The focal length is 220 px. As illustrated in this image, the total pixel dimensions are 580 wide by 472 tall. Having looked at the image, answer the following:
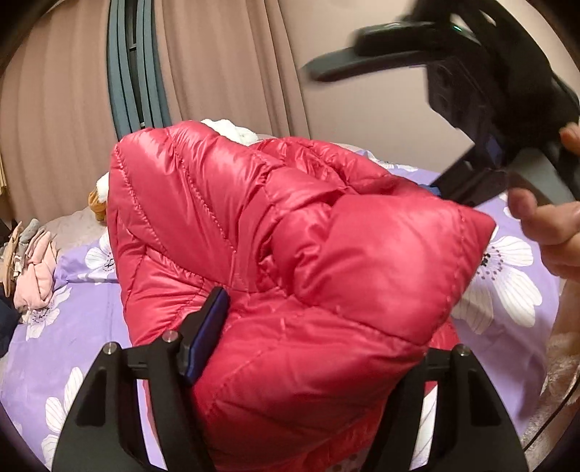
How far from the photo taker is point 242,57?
1.061m

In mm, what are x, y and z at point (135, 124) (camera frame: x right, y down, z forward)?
(-854, -627, 896)

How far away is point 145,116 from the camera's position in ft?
2.985

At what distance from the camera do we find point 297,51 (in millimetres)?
1220

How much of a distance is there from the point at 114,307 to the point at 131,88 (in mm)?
1206

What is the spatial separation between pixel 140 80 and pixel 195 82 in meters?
0.348

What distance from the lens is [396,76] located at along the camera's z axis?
34.92 inches

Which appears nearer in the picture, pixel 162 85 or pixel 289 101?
pixel 162 85

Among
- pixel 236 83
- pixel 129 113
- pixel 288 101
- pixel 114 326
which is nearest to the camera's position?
pixel 114 326

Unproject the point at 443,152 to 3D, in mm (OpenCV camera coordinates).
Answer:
(816, -454, 916)

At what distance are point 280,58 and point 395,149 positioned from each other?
100.9 centimetres

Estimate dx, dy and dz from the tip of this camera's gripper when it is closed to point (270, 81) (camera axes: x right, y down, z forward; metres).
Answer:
(-0.125, -1.084, 1.101)

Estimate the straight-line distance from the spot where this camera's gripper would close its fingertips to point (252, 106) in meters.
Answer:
1.423

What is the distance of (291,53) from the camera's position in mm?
1217

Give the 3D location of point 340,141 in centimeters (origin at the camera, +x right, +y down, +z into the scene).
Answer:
(34.7, -66.1, 140.6)

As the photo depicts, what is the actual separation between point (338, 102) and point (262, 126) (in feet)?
1.733

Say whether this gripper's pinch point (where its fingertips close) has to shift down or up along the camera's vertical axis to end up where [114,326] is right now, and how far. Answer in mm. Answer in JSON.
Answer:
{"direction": "down", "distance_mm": 122}

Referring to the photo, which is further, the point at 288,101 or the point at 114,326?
the point at 288,101

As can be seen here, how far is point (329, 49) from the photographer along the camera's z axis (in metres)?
1.071

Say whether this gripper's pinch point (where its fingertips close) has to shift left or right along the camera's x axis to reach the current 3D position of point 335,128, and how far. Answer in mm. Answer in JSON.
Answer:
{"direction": "right", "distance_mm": 314}

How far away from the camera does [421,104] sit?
876mm

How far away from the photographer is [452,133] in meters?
0.832

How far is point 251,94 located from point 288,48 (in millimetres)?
520

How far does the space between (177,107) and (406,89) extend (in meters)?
1.273

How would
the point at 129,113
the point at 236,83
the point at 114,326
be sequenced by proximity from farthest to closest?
the point at 236,83 > the point at 129,113 > the point at 114,326

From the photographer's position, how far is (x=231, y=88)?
111.8cm
